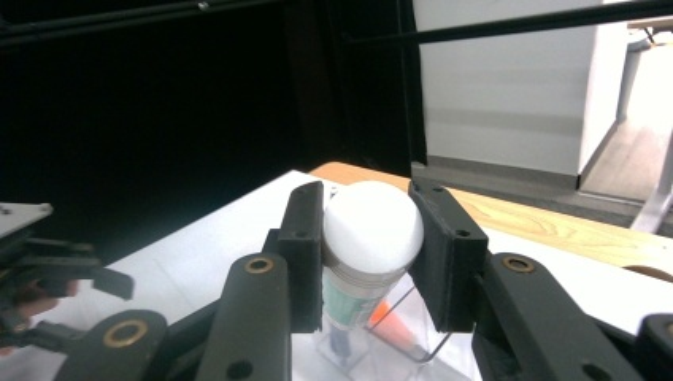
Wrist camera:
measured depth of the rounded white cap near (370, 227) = 0.09 meters.
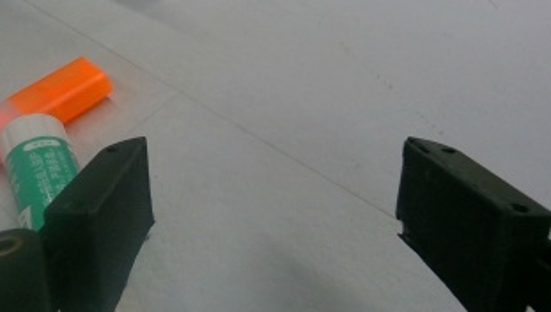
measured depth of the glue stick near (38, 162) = 0.13 meters.
